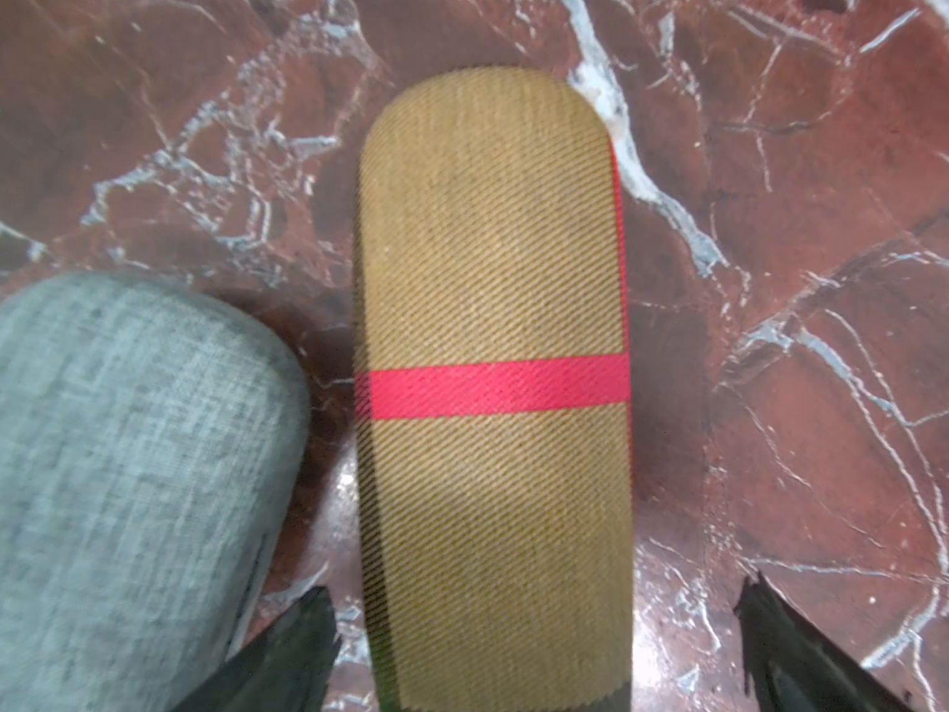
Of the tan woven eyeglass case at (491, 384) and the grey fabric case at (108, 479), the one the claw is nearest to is the tan woven eyeglass case.
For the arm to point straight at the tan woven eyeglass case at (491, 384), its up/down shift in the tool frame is 4.9 cm up.
